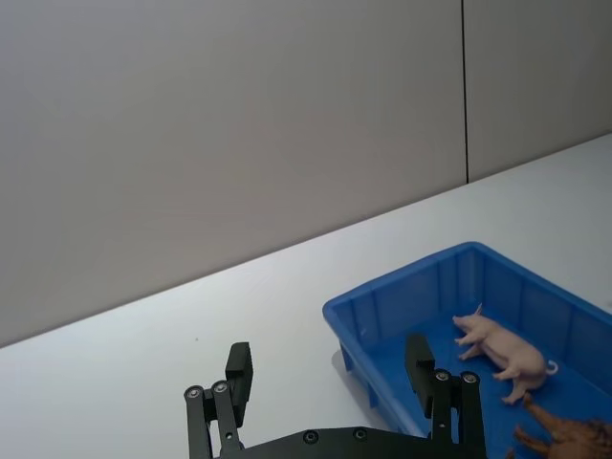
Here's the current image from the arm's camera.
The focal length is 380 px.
Input: What's the z-distance of the pig at pixel (502, 345) from the camera? Reply in plain English.
Output: The depth is 32 cm.
Input: What's the z-distance of the point at (29, 276) from the camera? Reply in plain English.
Output: The depth is 52 cm.
Input: What's the z-distance of the point at (84, 77) from the camera? Reply in plain English.
Output: The depth is 45 cm.
Input: What's the z-distance of the point at (105, 77) from the camera? Reply in plain English.
Output: The depth is 46 cm.
Input: What's the z-distance of the point at (413, 69) from the camera? Reply in plain English.
Output: The depth is 57 cm.
Input: What's the z-distance of the point at (344, 38) from the camera? Reply in plain English.
Output: The depth is 53 cm.
Input: Can you tell how far the point at (54, 444) is from the camera? Reply in plain English.
Output: I'd estimate 37 cm.
